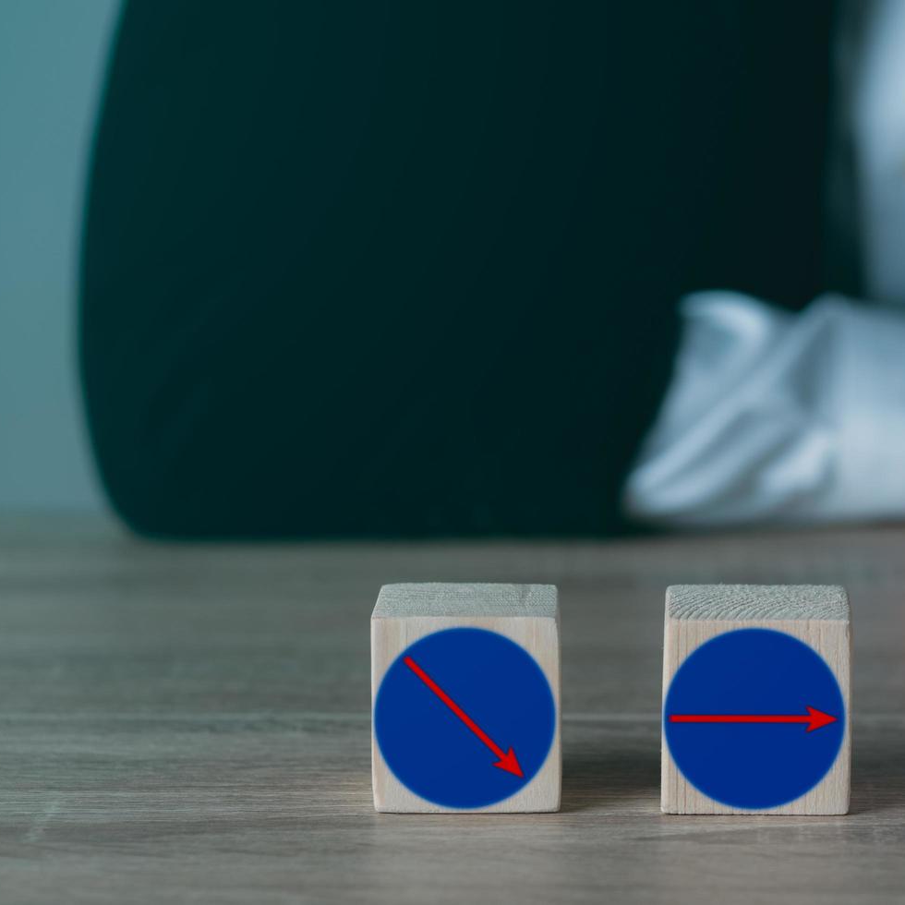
**Question:** For my lab report, what is the width of the wooden block seen at column 465, row 698?
Options: 1.3 in | 0.7 in | 2.5 in
**Answer:** 1.3 in

